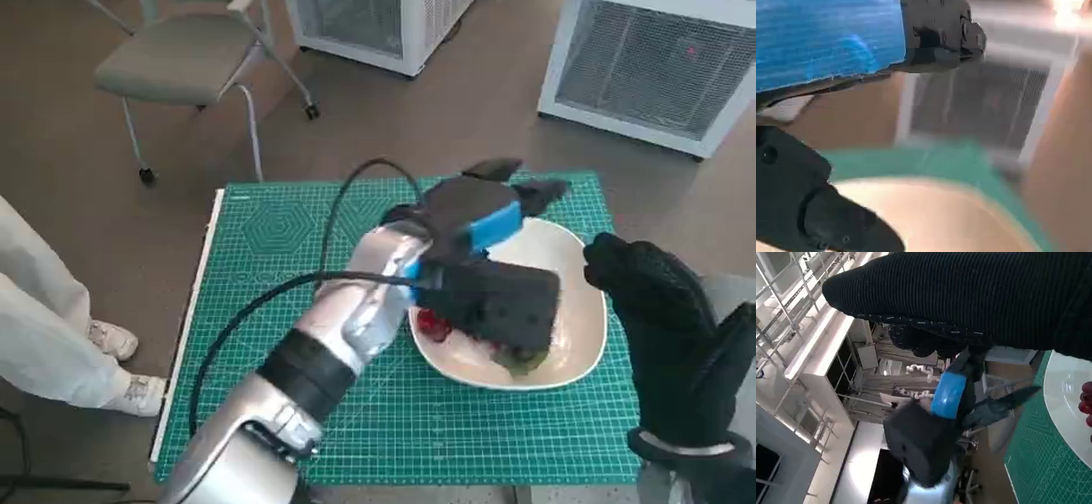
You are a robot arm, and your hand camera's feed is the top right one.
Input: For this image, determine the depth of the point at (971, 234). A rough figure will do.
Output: 0.28 m
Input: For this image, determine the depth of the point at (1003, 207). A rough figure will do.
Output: 0.37 m
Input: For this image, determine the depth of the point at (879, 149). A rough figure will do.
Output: 0.44 m
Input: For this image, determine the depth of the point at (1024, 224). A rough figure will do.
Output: 0.36 m
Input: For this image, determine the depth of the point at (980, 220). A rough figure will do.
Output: 0.28 m
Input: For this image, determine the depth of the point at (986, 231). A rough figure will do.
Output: 0.28 m
